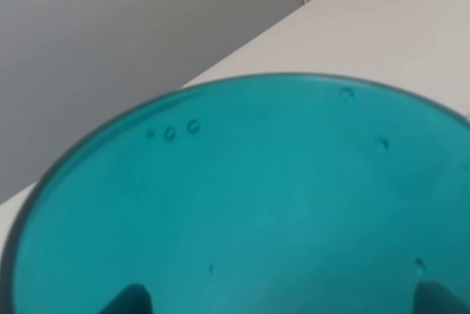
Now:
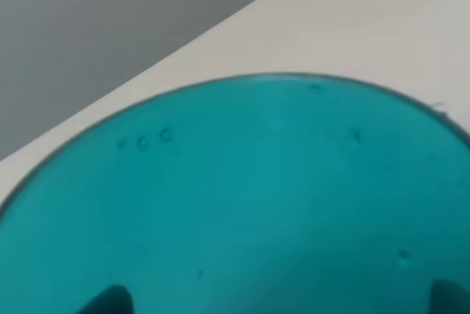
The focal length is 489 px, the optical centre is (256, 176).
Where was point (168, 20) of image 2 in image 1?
[178, 51]
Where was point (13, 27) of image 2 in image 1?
[30, 63]
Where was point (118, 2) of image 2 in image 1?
[130, 35]
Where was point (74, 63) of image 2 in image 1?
[88, 94]
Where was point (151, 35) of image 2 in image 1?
[163, 65]
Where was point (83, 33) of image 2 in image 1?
[97, 66]
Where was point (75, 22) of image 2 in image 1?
[89, 55]
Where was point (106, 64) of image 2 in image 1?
[119, 95]
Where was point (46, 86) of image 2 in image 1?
[61, 118]
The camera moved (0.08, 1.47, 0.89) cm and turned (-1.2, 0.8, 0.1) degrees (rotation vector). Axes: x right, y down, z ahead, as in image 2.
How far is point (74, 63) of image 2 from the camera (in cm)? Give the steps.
Match in image 1: (88, 94)
Lens distortion: small
Corrected for the turn = (88, 94) rotated by (1.2, -0.8, -0.1) degrees = (80, 83)
Parallax in y = 83 - 63 = 20 px
Pixels from centre = 83 - 176 = -93 px
Depth = (focal length * move down - pixels from centre * move ahead) / parallax = (489 * 1.47 - (-93) * 0.89) / 20 = (718.83 - (-82.77)) / 20 = 801.6 / 20 = 40.1 cm
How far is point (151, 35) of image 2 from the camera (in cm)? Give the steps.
Match in image 1: (163, 65)
Lens distortion: small
Corrected for the turn = (163, 65) rotated by (1.2, -0.8, -0.1) degrees = (155, 54)
Parallax in y = 54 - 35 = 19 px
Pixels from centre = 54 - 176 = -122 px
Depth = (focal length * move down - pixels from centre * move ahead) / parallax = (489 * 1.47 - (-122) * 0.89) / 19 = (718.83 - (-108.58)) / 19 = 827.41 / 19 = 43.5 cm
